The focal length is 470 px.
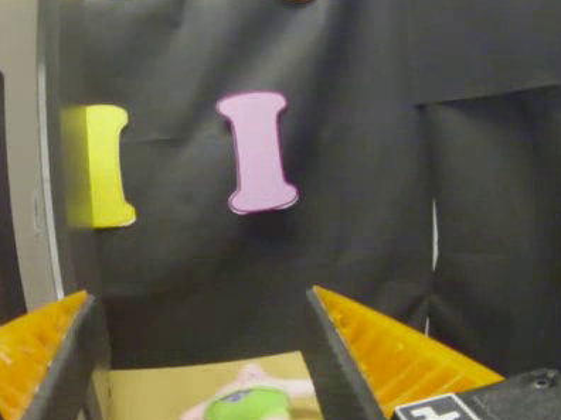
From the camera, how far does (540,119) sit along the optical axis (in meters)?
0.741

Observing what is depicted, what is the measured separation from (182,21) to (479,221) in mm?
831

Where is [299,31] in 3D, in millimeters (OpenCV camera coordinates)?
(55, -454, 962)

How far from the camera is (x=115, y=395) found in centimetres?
81.1

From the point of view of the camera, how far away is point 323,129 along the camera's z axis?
1.007m

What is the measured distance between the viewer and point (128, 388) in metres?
0.844

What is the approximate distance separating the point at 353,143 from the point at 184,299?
21.49 inches

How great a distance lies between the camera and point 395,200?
1047mm

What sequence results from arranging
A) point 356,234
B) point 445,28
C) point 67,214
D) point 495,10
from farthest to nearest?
point 356,234 → point 445,28 → point 495,10 → point 67,214

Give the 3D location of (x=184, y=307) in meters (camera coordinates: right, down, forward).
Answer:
(-0.206, 0.257, 1.000)

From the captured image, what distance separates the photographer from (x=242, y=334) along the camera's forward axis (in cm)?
104.9

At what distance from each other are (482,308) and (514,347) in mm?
133

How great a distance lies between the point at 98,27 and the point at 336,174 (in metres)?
0.651

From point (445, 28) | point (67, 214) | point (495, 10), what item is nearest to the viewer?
point (67, 214)

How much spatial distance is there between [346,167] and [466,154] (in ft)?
0.897

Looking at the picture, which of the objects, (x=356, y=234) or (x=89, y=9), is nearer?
(x=89, y=9)

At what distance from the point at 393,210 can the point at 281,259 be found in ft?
0.943

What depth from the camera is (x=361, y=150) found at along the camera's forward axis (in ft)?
3.341

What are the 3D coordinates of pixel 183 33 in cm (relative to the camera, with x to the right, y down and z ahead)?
(-20.9, -44.3, 91.8)

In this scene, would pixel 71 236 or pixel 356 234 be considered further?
pixel 356 234

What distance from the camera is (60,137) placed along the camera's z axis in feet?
1.345

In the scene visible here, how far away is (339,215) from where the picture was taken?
1.039m
